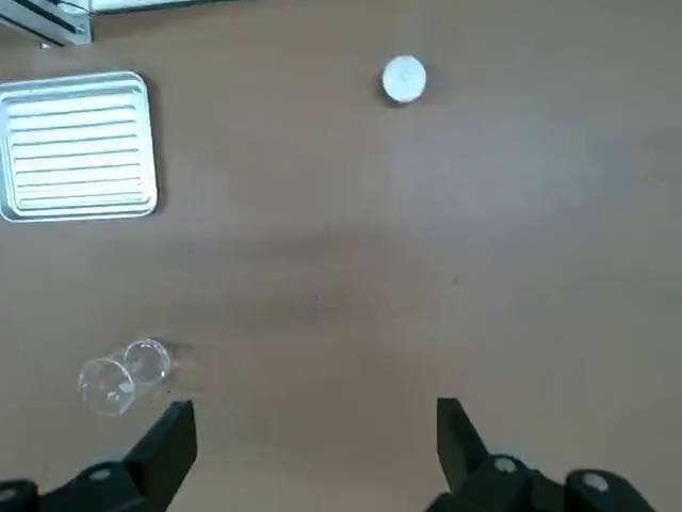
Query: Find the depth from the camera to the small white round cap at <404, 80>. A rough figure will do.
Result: 49 centimeters
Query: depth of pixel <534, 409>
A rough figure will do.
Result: 55 centimeters
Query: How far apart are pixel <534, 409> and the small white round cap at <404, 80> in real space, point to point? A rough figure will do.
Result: 46 centimeters
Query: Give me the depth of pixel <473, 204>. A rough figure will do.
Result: 53 centimeters
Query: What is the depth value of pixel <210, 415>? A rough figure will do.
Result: 62 centimeters
